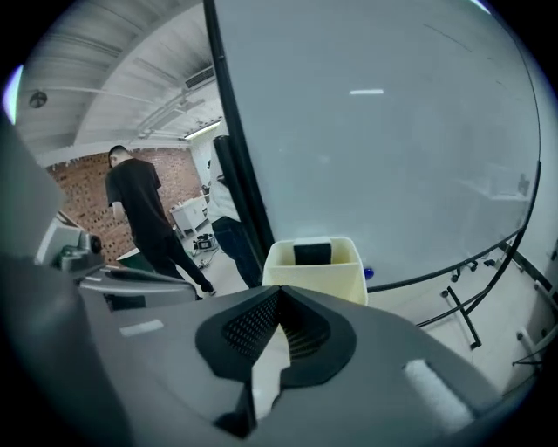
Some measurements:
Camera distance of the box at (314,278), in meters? 0.165 meters
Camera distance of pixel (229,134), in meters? 0.142 meters
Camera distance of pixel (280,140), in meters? 0.142 meters
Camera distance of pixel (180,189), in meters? 2.825 meters
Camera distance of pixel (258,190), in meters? 0.174 meters
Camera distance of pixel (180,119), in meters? 1.893 meters
